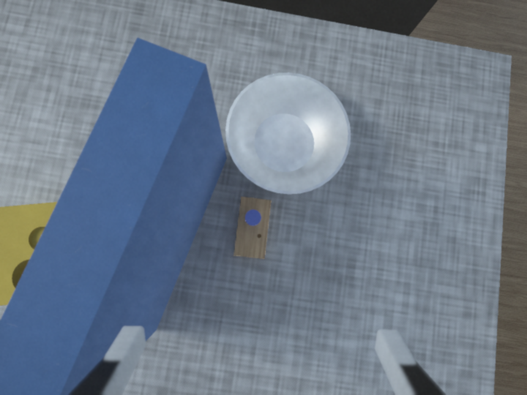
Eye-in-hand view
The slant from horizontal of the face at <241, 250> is 0°.
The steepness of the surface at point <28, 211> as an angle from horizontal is 0°.
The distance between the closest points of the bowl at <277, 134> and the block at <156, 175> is 0.3cm.
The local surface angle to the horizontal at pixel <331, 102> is 67°.
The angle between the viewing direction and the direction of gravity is 8°.
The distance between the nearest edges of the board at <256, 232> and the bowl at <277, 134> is 1.5cm.
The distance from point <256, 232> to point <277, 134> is 11.4cm.
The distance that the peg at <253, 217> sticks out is 1.2cm.
